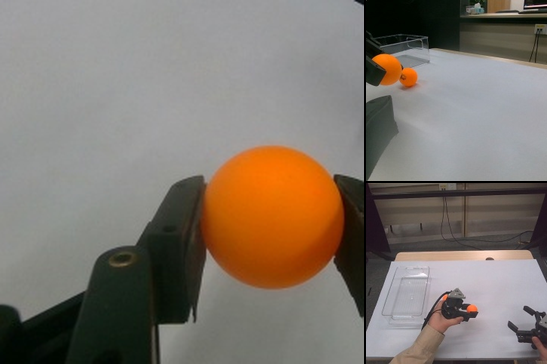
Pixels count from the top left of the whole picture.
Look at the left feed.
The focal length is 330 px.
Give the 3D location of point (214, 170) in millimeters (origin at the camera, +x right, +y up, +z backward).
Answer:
(21, 7, -206)

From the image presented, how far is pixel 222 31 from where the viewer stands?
288 millimetres

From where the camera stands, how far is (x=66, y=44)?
24.9cm

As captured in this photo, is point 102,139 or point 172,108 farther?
point 172,108

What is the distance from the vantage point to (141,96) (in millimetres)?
232

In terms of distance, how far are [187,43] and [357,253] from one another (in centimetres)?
24.1

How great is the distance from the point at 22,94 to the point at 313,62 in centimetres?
23.2

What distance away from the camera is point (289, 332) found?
158 millimetres

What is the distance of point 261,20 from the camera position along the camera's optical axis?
1.008ft

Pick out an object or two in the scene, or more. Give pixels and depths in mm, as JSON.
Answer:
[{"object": "orange ball", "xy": [272, 217], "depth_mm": 68}]

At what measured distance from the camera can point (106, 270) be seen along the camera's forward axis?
67 mm

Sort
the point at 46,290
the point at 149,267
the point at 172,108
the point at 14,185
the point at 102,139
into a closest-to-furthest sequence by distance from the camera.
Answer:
the point at 149,267 < the point at 46,290 < the point at 14,185 < the point at 102,139 < the point at 172,108

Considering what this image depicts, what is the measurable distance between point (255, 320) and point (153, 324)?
0.120m

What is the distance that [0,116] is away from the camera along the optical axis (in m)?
0.208

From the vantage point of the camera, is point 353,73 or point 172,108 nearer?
point 172,108

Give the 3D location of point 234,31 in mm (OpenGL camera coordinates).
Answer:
(47, 135, -291)

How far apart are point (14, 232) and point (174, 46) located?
179 millimetres

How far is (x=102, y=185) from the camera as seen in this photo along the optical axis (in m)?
0.191
